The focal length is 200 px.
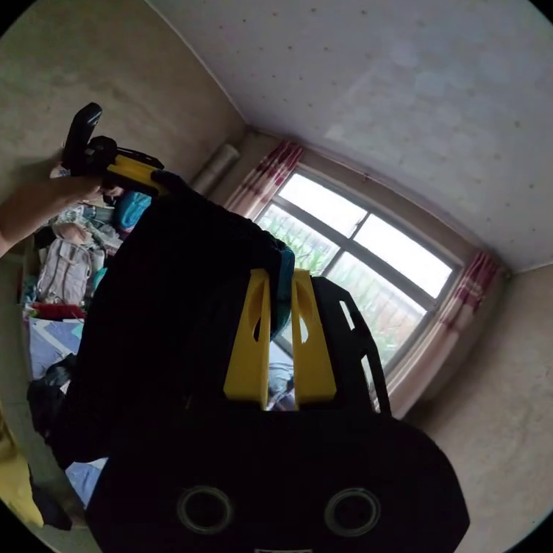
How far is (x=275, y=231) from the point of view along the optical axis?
2753mm

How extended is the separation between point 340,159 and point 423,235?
1.44 m

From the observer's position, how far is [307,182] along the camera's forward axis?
8.854 feet

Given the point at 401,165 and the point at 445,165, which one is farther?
the point at 401,165

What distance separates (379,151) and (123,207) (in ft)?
9.10

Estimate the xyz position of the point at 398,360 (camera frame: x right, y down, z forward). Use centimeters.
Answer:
(136.0, 94.7, 195.2)

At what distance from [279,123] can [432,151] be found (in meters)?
2.04

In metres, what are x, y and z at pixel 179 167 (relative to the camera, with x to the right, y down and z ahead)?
(-1.385, -1.530, 2.478)

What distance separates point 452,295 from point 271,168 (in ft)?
8.67

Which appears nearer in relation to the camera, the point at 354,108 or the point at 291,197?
the point at 354,108

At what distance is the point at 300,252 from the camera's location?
2.61 meters

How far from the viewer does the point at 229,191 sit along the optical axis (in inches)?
111.45

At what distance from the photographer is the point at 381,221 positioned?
7.405 feet

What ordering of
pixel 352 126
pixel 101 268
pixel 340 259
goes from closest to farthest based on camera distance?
pixel 101 268, pixel 352 126, pixel 340 259

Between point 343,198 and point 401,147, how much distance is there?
1.03m

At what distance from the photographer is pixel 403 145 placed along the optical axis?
4.860ft

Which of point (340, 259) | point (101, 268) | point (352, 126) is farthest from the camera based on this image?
point (340, 259)

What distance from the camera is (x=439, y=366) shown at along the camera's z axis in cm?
149.9

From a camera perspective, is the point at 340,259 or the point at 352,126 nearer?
the point at 352,126

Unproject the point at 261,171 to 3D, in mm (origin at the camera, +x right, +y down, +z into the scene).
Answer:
(-207, -1405, 2553)

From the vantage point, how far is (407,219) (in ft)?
6.81

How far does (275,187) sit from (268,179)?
16.1 centimetres

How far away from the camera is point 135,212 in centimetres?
180.6
